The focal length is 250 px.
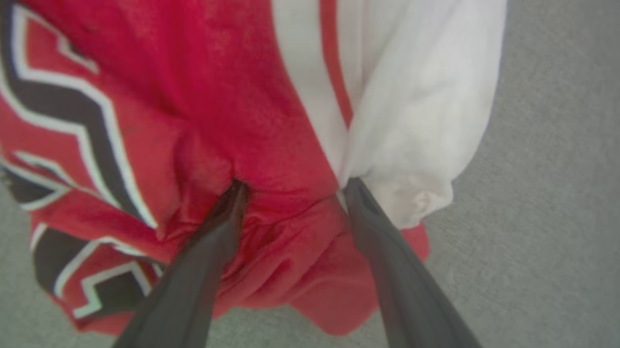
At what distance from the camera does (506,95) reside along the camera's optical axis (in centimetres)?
11.5

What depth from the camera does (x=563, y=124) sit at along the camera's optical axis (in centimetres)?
12.1

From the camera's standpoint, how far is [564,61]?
0.119 meters

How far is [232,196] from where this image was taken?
0.287 feet

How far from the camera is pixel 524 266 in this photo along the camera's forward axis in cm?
12.5

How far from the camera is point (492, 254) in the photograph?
121 mm

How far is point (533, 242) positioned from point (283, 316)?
0.133 metres

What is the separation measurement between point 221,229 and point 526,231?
5.81 inches

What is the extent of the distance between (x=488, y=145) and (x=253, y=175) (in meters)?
0.111

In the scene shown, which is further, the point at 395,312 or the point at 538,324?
the point at 538,324

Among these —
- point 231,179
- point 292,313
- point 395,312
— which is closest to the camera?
point 395,312

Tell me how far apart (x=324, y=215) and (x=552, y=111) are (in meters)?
0.130

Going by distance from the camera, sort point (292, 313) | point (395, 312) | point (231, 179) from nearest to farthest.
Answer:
point (395, 312) → point (231, 179) → point (292, 313)

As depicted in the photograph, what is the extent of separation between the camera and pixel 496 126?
0.378 feet

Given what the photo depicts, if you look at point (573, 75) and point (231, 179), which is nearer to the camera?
point (231, 179)

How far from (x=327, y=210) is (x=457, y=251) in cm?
7.2

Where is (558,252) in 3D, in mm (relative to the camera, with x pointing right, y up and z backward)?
(135, -43, -127)

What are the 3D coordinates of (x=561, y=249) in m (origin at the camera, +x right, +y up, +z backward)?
(0.137, -0.042, -0.127)

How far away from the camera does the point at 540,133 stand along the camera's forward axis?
119 mm

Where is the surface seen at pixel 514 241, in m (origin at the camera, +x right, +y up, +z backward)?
(0.105, -0.035, -0.122)

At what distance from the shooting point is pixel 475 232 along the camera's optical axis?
119mm
